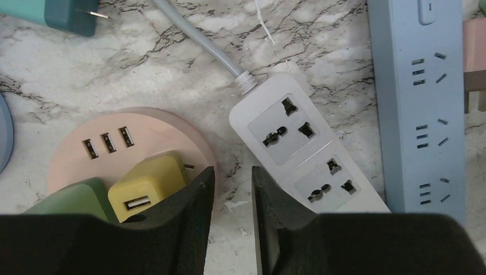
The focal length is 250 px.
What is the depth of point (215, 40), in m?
0.170
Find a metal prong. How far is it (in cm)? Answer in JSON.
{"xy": [93, 14], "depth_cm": 15.7}
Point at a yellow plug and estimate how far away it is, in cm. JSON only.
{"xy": [156, 179], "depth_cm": 11.7}
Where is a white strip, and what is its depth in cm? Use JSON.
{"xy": [258, 12], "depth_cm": 16.8}
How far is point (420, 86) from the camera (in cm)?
15.5
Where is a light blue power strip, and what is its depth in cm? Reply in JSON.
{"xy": [415, 26], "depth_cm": 14.7}
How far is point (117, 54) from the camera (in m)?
0.169
